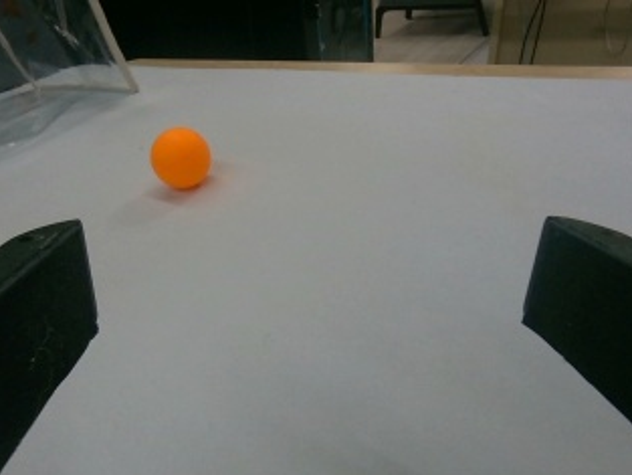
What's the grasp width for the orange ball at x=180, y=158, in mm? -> roughly 39 mm
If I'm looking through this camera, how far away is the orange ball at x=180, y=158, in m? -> roughly 0.282 m
